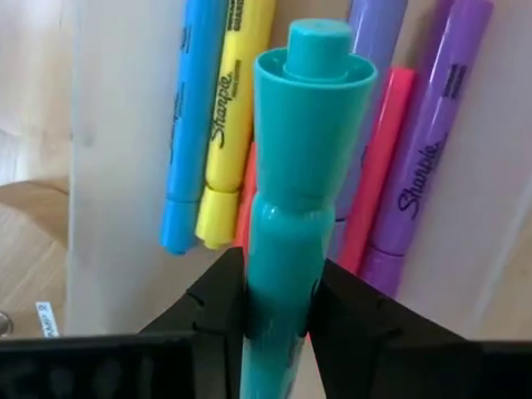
**What's the camera depth reading for the teal marker at pixel column 300, row 166, in millimeters?**
64 millimetres

**in gripper frame, up/down to the teal marker at pixel column 300, row 166, in millimeters?**
40 millimetres up

